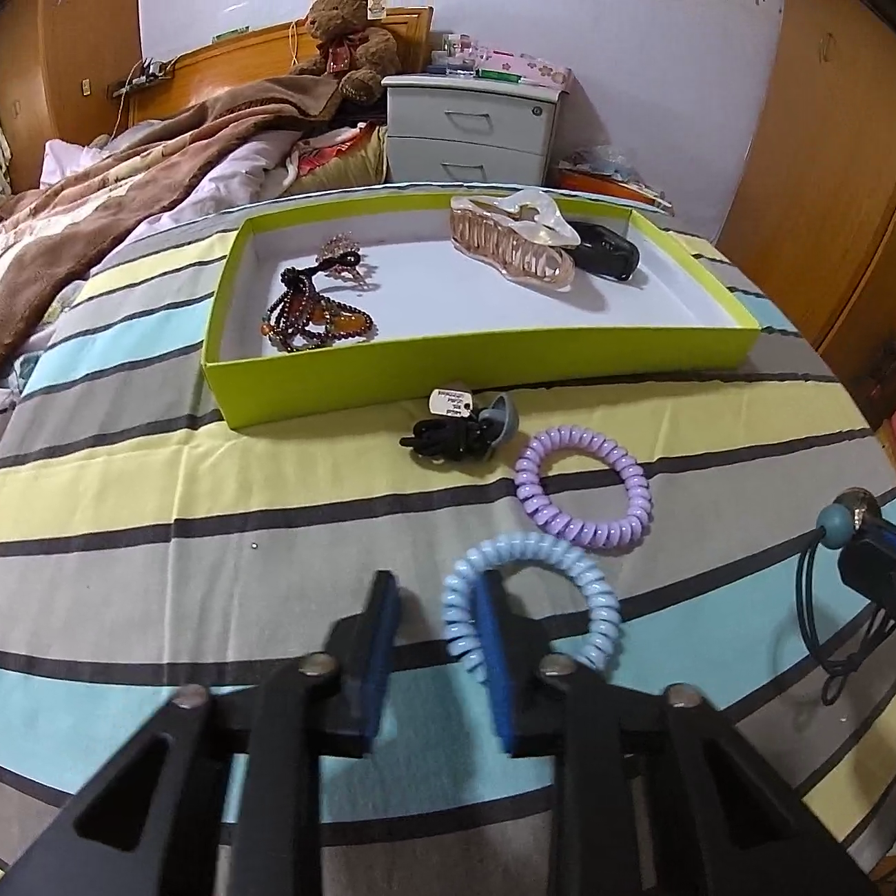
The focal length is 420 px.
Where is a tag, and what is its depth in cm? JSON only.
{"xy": [446, 402], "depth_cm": 15.4}
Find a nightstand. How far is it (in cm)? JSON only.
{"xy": [450, 129], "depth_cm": 73.7}
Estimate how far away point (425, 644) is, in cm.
11.9
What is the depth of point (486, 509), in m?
0.145
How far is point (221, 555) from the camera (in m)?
0.129
